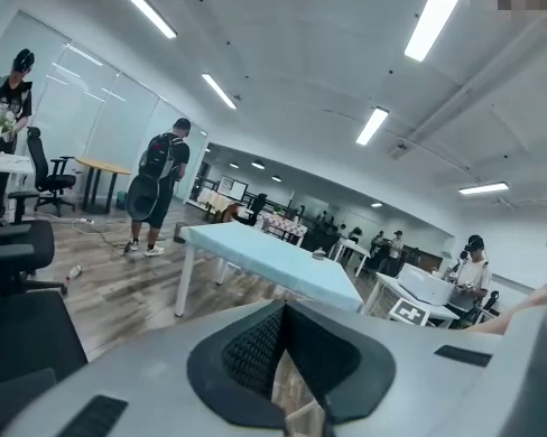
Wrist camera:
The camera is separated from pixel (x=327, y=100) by 307.7 cm.
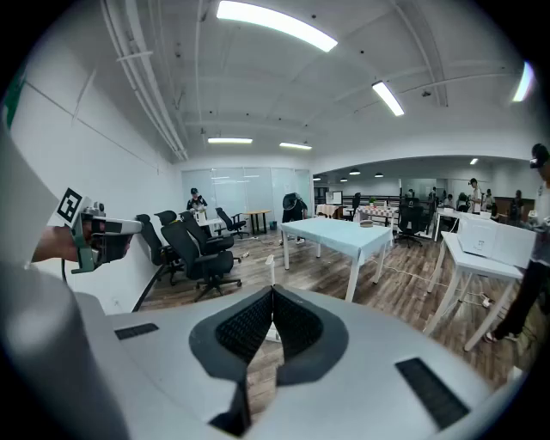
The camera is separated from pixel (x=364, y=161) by 330.6 cm.
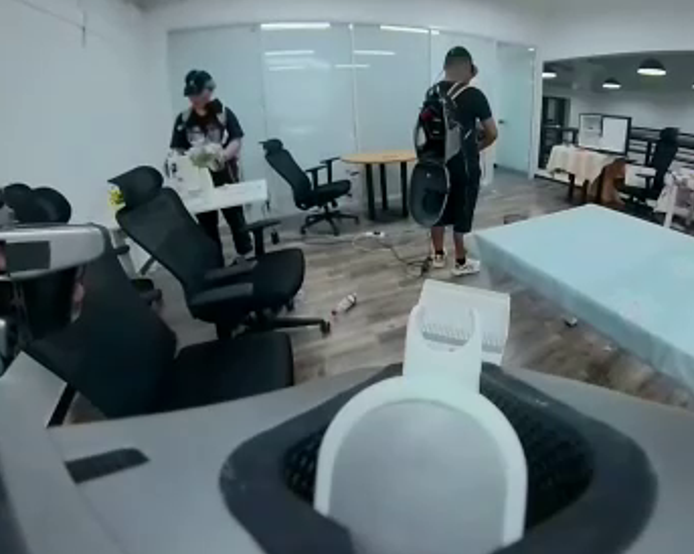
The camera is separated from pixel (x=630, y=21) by 173.4 cm.
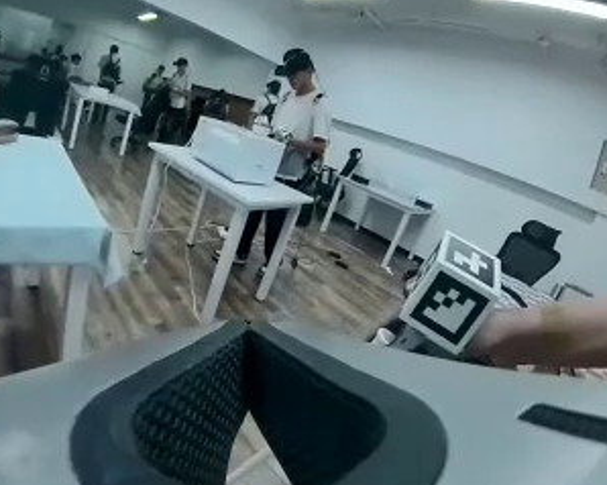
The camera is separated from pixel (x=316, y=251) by 315.3 cm.
